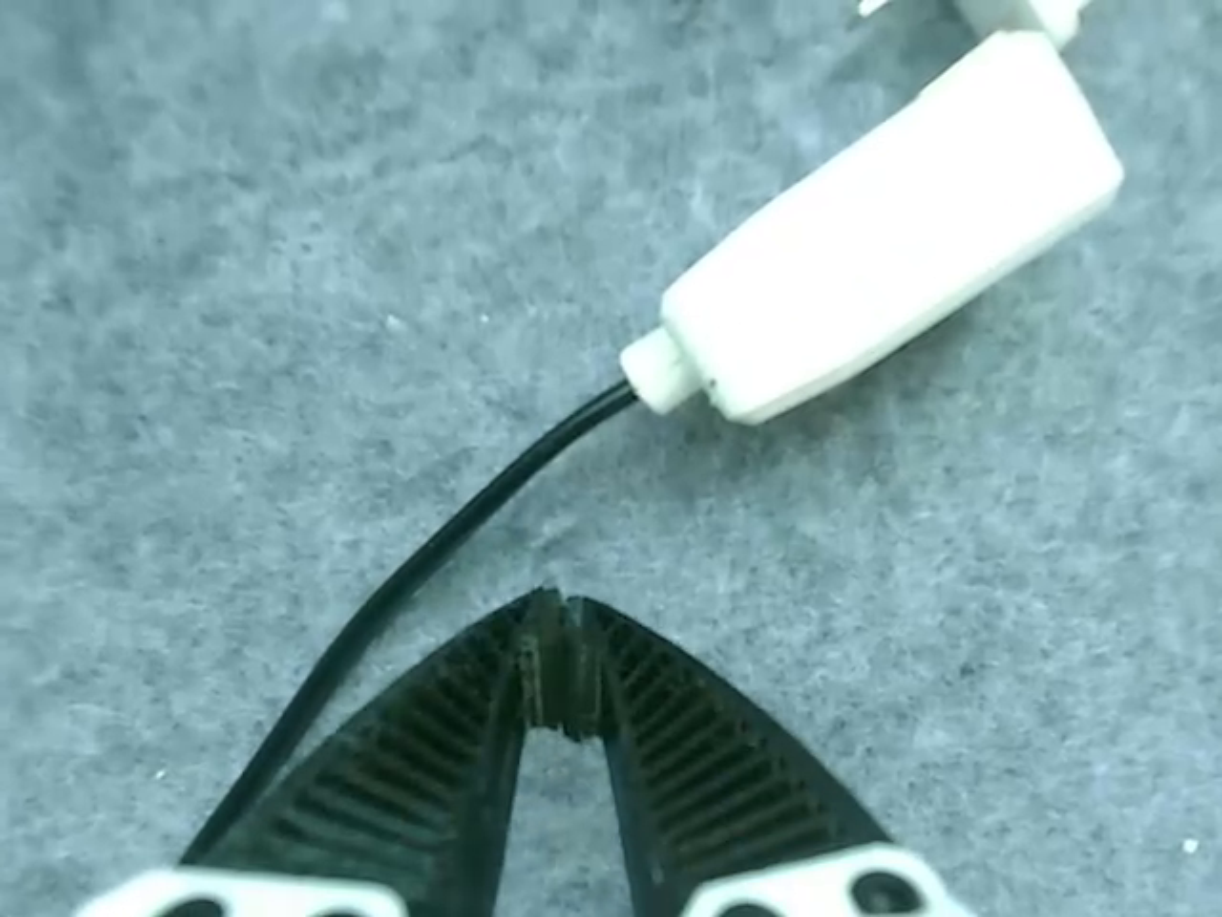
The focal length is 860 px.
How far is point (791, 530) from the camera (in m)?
0.127
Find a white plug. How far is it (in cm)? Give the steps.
Pixel: (999, 161)
Opposite edges: (812, 175), (927, 328)
Span in the image = √((927 − 812)² + (328 − 175)²) = 191 px
Actual span ≈ 2.1 cm
Distance = focal length × actual span ÷ span in the image = 860 × 2.1 ÷ 191 = 9.5 cm
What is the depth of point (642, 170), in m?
0.118
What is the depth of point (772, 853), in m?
0.082
